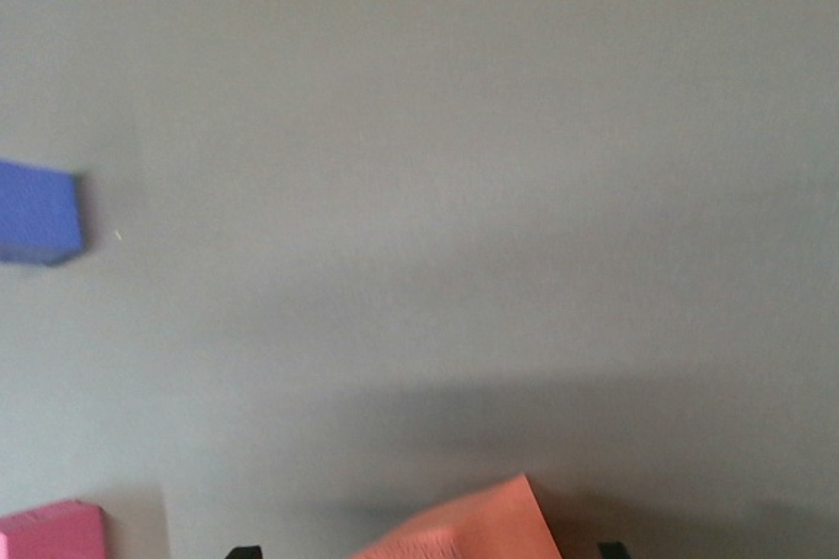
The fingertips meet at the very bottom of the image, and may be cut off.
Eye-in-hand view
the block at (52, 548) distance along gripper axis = 9.1 inches
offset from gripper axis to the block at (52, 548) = 11.3 inches left, 4.4 inches down
